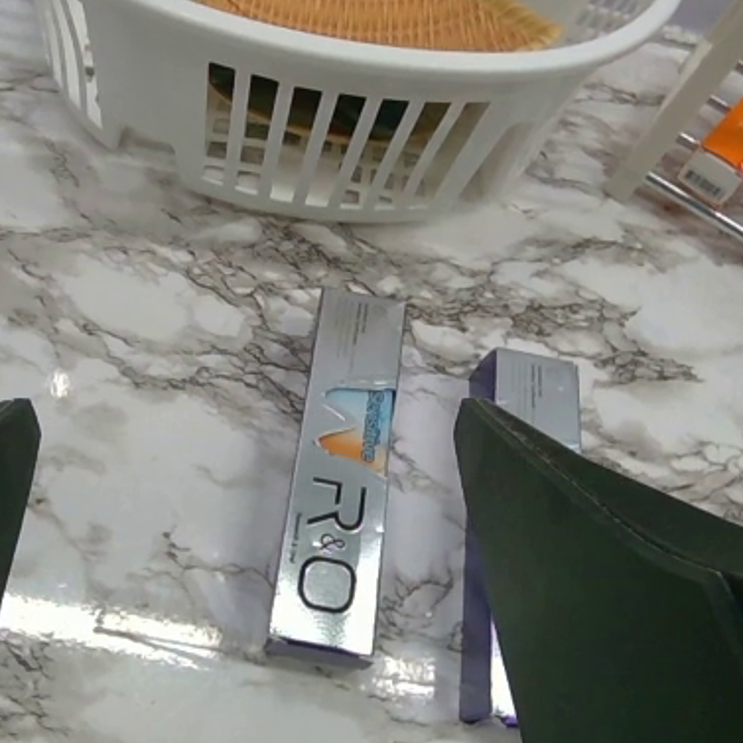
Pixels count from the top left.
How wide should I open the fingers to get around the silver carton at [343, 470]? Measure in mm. Roughly 46 millimetres.
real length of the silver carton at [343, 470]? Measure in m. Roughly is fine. Probably 0.18 metres.
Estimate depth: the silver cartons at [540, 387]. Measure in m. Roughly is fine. Looks like 0.41 metres.
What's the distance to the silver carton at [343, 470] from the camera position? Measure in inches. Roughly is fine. That's 15 inches.
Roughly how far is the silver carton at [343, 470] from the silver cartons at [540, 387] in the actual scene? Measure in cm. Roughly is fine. roughly 12 centimetres
